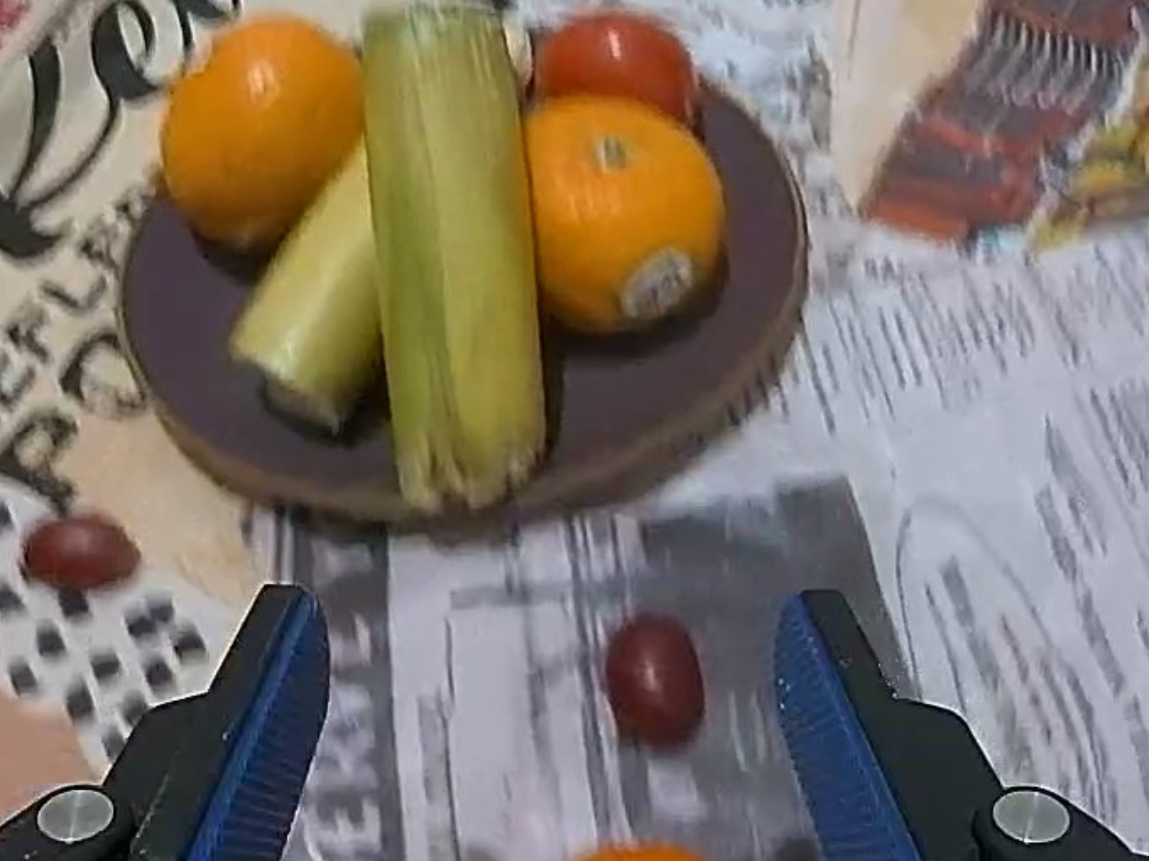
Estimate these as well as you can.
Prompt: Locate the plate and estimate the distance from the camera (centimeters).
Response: [746, 292], 27 cm

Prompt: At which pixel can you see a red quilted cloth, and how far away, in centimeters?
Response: No red quilted cloth in view, so I can't say.

